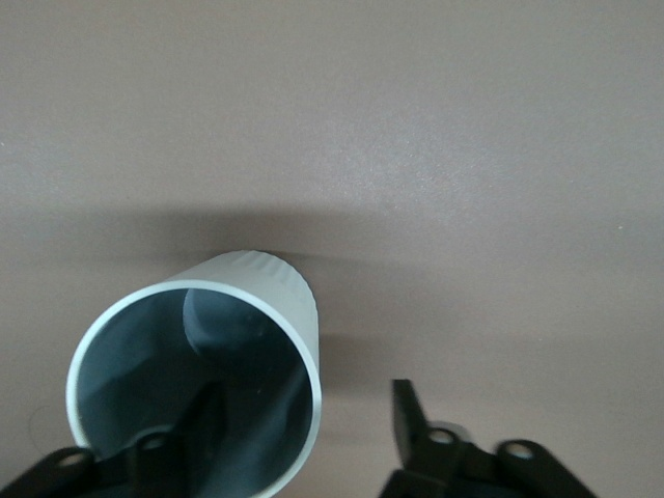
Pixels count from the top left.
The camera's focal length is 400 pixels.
What's the range from the camera to the cup @ x=260, y=285?
Answer: 15.7 cm.
Can you tell how far pixel x=492, y=35 is from the camera?
Answer: 20.3 cm.
What distance is pixel x=472, y=44 from the camera at?
Answer: 20.4 cm.
Measure pixel x=361, y=143 to the cup @ x=260, y=285, straight line.
Answer: 9.7 cm.
Depth to pixel x=551, y=280, please.
Answer: 22.1 cm.
Could you check which is nearer to the camera, pixel x=106, y=340 or pixel x=610, y=175?
Answer: Pixel x=106, y=340.
